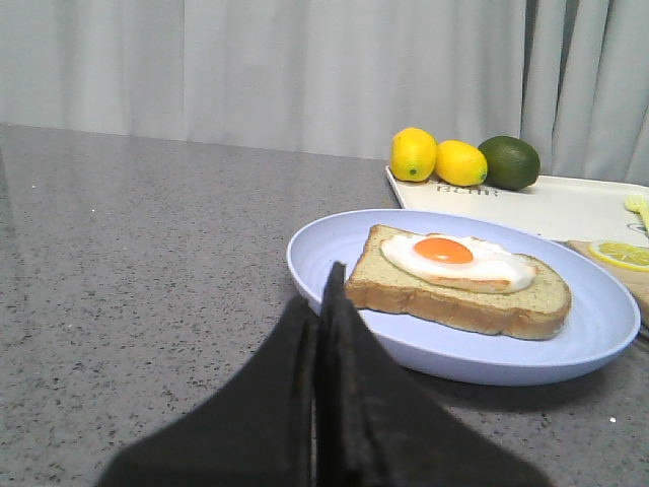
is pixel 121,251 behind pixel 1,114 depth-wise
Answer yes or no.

no

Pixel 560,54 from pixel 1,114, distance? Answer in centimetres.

84.9 centimetres

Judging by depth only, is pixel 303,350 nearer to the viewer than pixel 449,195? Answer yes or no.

yes

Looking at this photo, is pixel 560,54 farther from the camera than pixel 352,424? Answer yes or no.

yes

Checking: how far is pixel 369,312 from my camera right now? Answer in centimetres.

32.0 centimetres

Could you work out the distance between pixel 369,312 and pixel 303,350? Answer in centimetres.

22.4 centimetres

